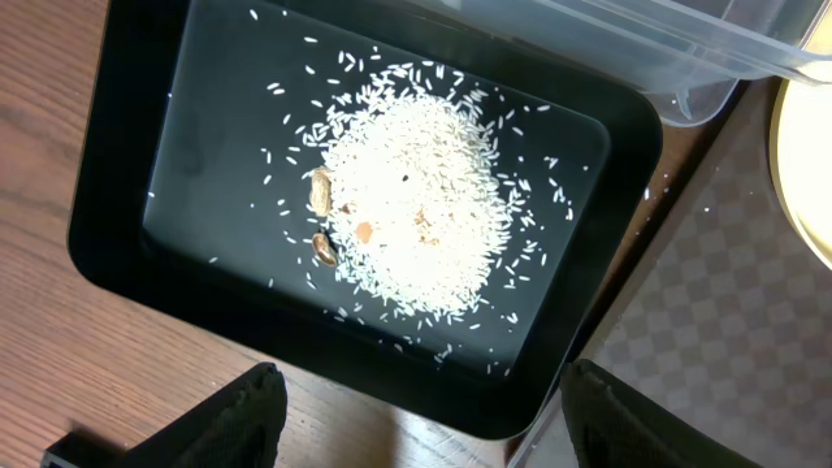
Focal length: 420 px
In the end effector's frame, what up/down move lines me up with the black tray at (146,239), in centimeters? 4.9 cm down
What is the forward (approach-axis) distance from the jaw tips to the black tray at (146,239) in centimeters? Approx. 16.8 cm
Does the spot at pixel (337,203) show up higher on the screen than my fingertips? Yes
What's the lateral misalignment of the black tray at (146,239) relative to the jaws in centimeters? 17.4 cm left
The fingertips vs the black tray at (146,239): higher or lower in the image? Lower
